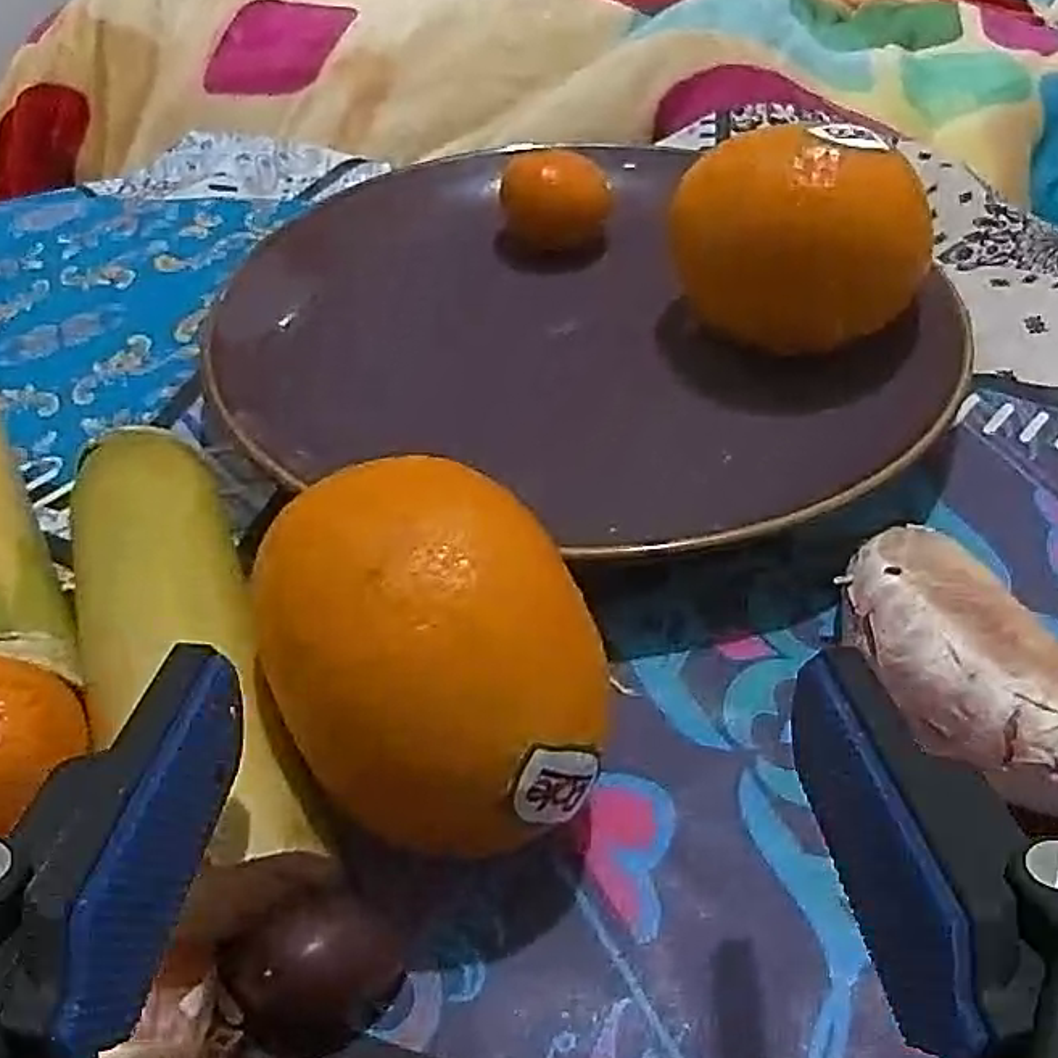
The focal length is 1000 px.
relative to the brown plate at (382, 324), is the sticker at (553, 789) left or right in the picture?
right
Please state whether the brown plate at (382, 324) is down or up from the sticker in the image frame.
up
Looking at this image, is the large orange at (427, 644) too wide for a gripper whose fingers open to 20 mm? Yes or no?
Yes.
What should the robot do to move the large orange at (427, 644) to where the brown plate at (382, 324) is? Give the distances along the camera's left/right, up/down and forward/back. [millimeters]
left: 24, up: 55 and forward: 146
Compared with the sticker, is the brown plate at (382, 324) closer to the camera or farther from it?
farther
